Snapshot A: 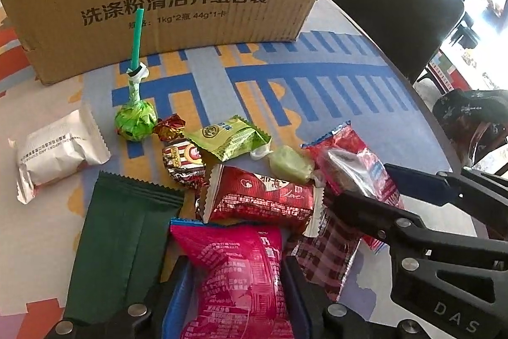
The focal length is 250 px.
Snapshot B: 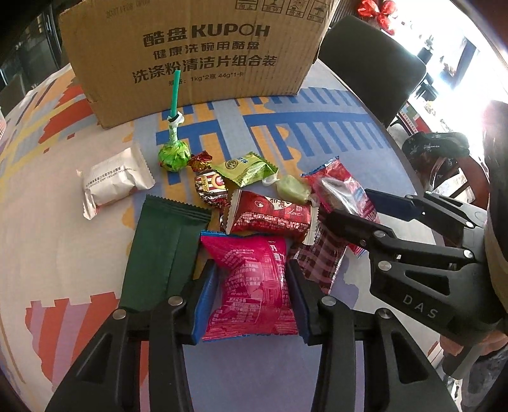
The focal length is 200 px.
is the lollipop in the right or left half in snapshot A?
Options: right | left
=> left
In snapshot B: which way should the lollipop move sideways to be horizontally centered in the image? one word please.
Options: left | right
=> right
